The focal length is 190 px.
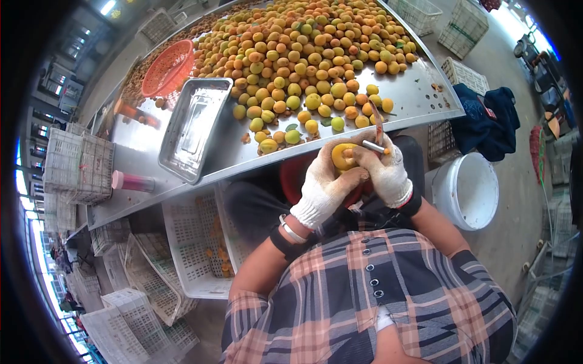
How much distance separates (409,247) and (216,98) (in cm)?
65.3

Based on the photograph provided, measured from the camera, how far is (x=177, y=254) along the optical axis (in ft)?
2.276

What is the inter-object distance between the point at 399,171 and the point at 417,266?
0.466 ft

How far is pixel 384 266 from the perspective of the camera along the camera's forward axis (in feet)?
0.687

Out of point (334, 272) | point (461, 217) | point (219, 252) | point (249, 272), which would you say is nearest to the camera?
point (334, 272)

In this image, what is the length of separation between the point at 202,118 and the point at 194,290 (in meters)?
0.767

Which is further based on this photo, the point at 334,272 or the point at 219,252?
the point at 219,252

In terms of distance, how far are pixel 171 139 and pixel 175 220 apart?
43.9 centimetres

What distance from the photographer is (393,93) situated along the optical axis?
0.508 metres

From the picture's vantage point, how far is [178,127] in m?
0.570

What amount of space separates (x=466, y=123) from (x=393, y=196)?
54.2 centimetres

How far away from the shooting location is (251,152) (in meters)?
0.538

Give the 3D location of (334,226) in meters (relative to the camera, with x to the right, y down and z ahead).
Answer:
(0.066, 0.087, 0.364)

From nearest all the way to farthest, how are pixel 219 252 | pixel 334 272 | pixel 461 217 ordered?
pixel 334 272, pixel 461 217, pixel 219 252

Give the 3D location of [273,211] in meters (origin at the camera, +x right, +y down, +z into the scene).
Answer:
(-0.068, 0.069, 0.448)

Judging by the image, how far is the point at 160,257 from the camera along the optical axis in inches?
31.25

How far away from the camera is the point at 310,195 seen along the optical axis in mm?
285

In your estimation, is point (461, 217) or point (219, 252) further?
point (219, 252)

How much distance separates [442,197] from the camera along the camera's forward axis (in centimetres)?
56.6

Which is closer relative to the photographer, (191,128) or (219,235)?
(191,128)

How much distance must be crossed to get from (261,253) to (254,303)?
0.088 metres

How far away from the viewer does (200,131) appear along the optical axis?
544 mm

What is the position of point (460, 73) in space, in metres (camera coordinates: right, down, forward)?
(0.754, -0.521, 0.512)
